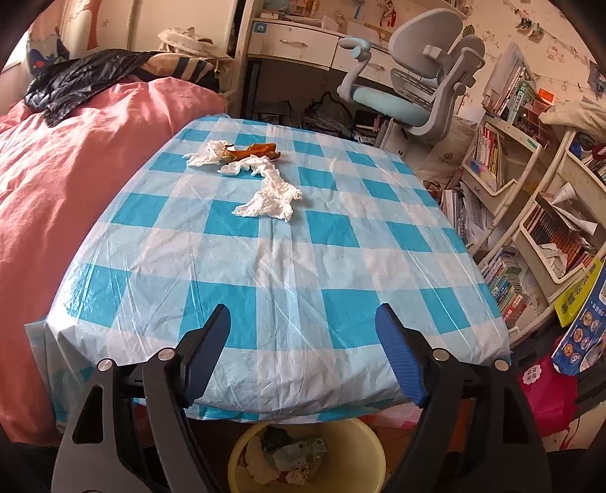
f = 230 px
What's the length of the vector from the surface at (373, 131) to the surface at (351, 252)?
1481 millimetres
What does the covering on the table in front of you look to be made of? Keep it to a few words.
Thin, shiny plastic
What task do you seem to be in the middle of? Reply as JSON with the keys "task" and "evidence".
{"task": "probably clearing rubbish off the table into the bin", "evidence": "crumpled tissues and a brownish-orange scrap lie on the table, and an open bin with some rubbish in it is just below the table's near edge"}
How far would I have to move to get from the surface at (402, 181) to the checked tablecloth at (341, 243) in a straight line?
255 millimetres
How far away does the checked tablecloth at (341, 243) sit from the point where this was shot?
245 millimetres
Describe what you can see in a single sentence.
In a cluttered bedroom, a table with a blue and white checked cover has crumpled white tissues and a brownish-orange scrap on it, with a bin below, a bed to the left, a desk and chair behind, and shelves of books to the right.
